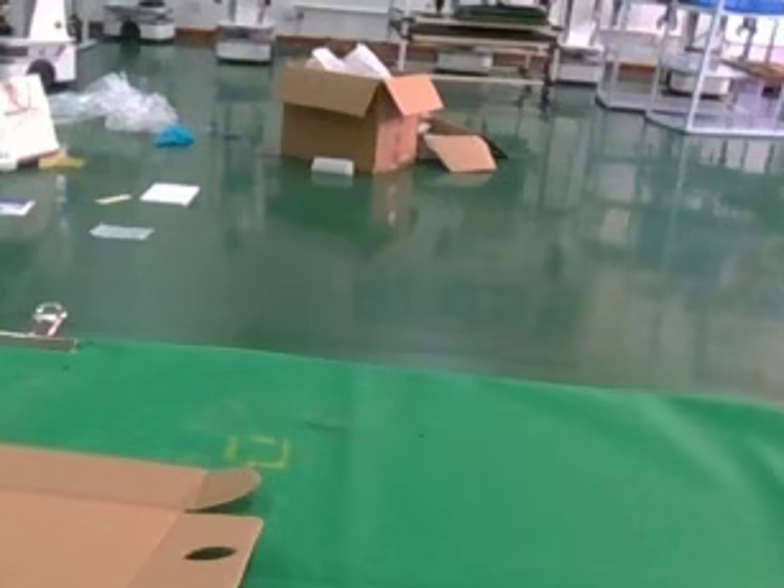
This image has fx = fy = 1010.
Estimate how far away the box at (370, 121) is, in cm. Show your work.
True span ≈ 55.8 cm
Edge pixels: (285, 114), (417, 126)
Apparent span = √((417 − 285)² + (126 − 114)²) = 133 px
Depth = focal length × true span ÷ apparent span = 1010 × 55.8 ÷ 133 = 423.7 cm
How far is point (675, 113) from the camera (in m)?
5.108
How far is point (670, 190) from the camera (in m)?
4.123
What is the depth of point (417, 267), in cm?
323.8
